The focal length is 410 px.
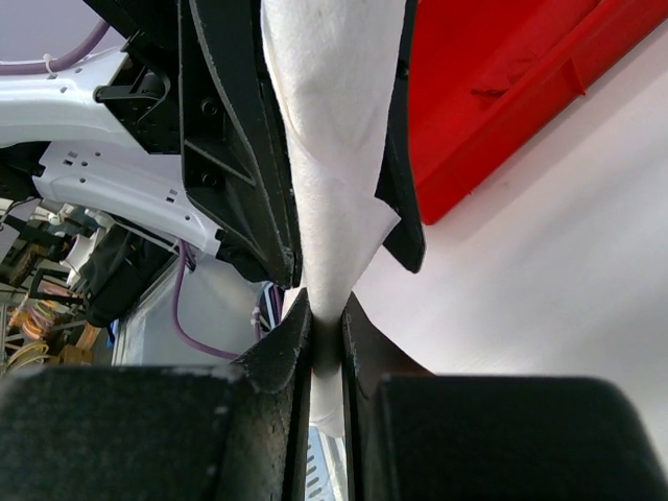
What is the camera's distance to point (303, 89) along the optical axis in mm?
81

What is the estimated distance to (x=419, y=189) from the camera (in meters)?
0.403

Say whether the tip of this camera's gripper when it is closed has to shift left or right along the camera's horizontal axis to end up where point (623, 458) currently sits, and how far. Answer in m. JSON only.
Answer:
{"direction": "right", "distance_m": 0.024}

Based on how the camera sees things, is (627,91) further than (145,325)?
No

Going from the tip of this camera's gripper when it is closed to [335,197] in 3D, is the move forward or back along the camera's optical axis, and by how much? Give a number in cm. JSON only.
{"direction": "back", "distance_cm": 5.4}

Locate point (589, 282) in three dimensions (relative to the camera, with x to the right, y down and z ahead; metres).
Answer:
(0.204, 0.026, 0.326)

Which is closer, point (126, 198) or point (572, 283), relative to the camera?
point (572, 283)

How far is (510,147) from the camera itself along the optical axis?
424 mm

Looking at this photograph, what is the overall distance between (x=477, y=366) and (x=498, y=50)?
0.400m

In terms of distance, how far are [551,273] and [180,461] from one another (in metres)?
0.376

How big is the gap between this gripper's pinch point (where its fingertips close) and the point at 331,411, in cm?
4.4

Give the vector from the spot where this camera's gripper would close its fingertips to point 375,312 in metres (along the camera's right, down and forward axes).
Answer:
(0.048, 0.053, 0.314)

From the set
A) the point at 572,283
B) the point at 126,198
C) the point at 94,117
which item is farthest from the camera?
the point at 126,198

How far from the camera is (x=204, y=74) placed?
15.7 cm

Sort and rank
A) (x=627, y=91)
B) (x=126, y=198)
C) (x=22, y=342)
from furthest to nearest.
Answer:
(x=22, y=342) → (x=126, y=198) → (x=627, y=91)

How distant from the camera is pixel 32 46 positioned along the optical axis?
484mm

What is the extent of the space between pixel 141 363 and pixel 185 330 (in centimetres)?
14.4

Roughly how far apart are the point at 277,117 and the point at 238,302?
56.2 centimetres

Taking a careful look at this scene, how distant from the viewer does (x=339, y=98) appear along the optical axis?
8.4cm

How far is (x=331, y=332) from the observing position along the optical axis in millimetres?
124

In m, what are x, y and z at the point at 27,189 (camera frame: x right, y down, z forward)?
(-0.311, -0.061, 0.408)

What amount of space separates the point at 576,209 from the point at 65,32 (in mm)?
608

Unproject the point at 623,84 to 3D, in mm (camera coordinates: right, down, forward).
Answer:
(276, -159, 387)

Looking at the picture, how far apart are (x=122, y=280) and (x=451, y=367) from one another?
79.7cm

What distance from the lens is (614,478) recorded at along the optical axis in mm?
29

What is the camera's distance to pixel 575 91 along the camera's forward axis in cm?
40.6
